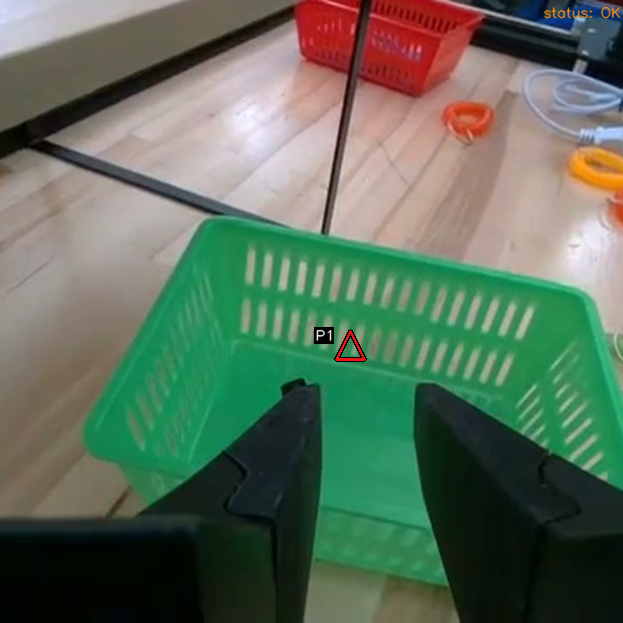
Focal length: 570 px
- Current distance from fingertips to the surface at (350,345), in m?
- 0.137 metres
